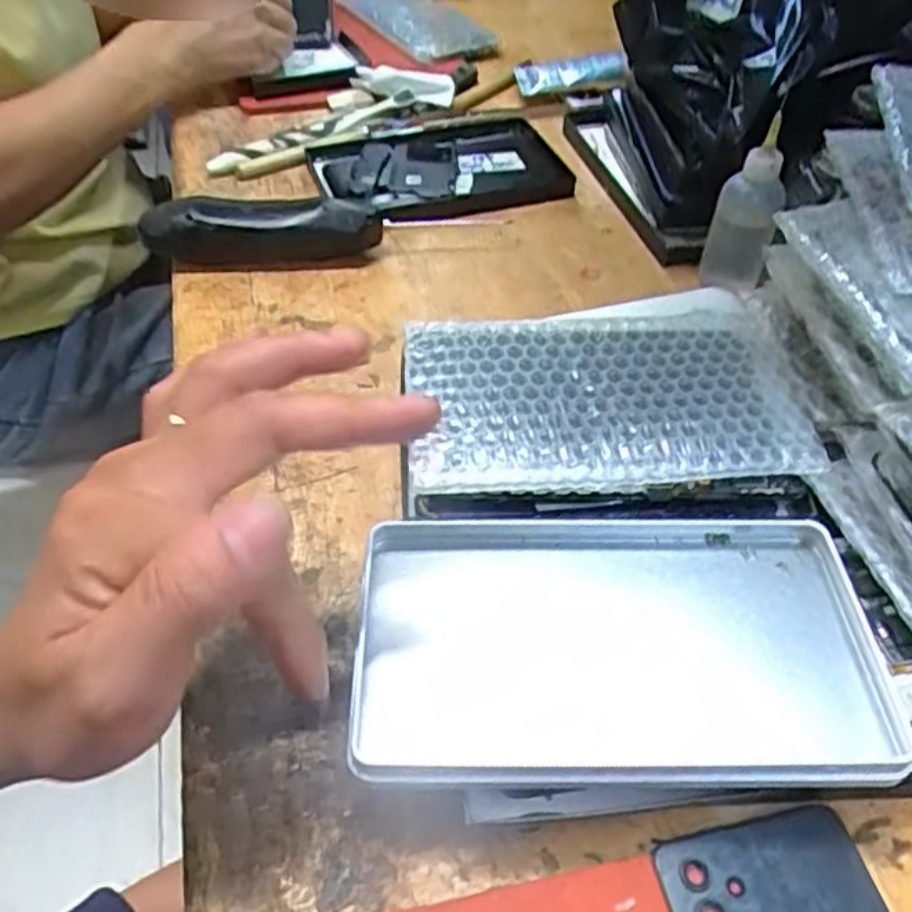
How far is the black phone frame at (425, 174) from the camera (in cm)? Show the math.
Opposite edges: (321, 193), (555, 152)
True size ≈ 16.7 cm
Apparent size = √((555 − 321)² + (193 − 152)²) = 238 px
Focal length ≈ 810 px
Depth = focal length × true size ÷ apparent size = 810 × 16.7 ÷ 238 = 56.8 cm
